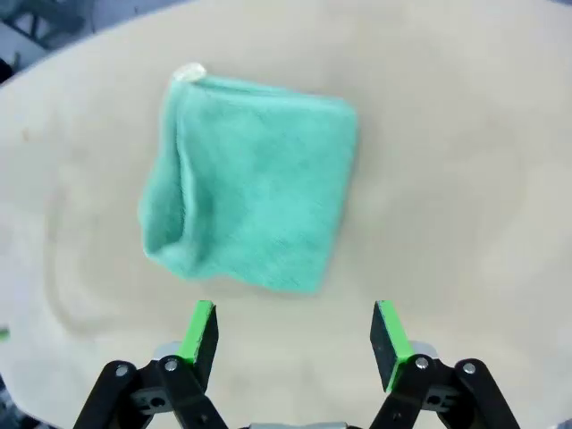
Is the towel located at [251, 183]'s width bigger than 23 cm? (Y/N) N.
Let me know the depth of the towel located at [251, 183]. Use cm. ~27.9 cm.
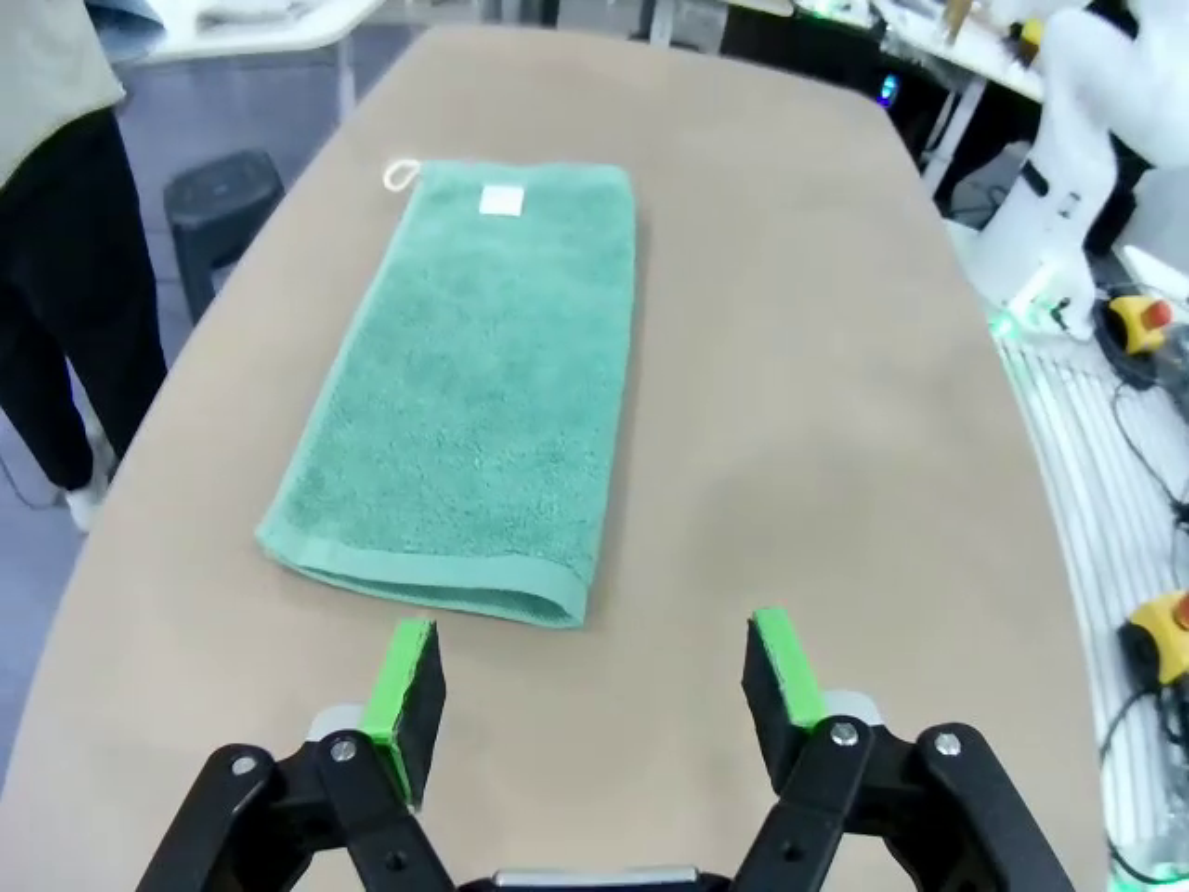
Let me know the depth of the towel located at [467, 381]. Use cm. ~39.1 cm.
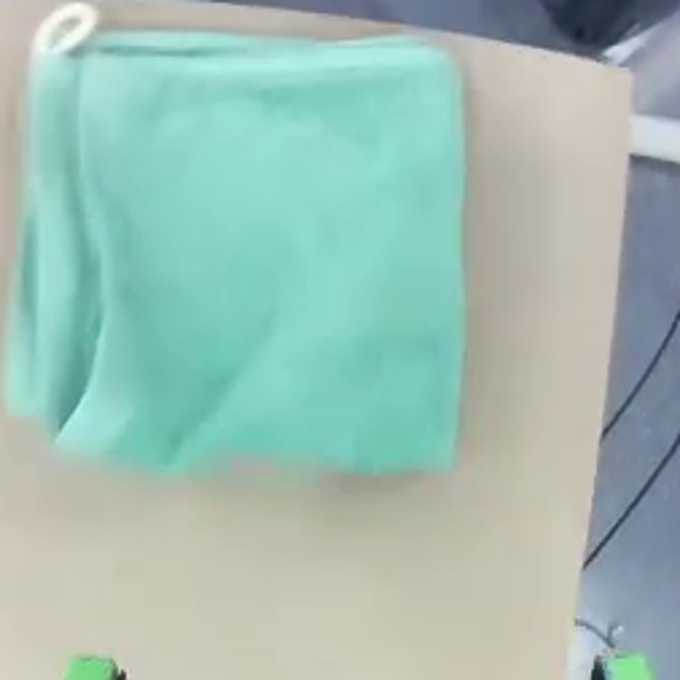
Let me know the depth of the green towel located at [243, 245]. Use cm. ~36.4 cm.
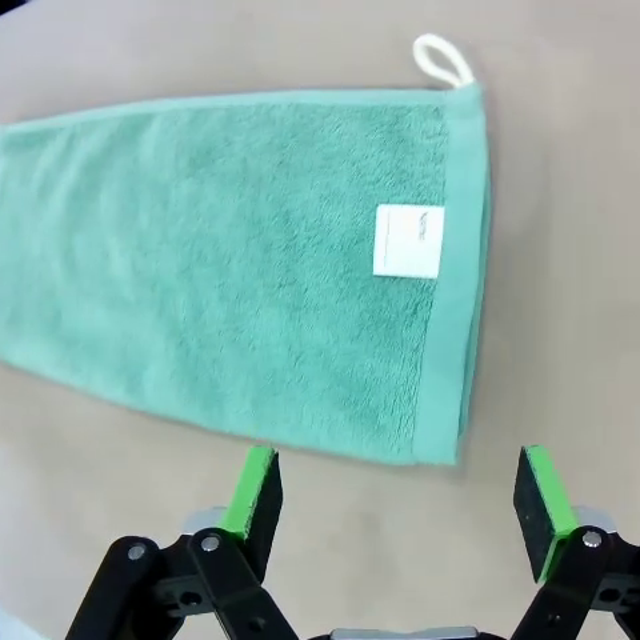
Let me know the depth of the white label located at [411, 243]. Use cm. ~21.7 cm.
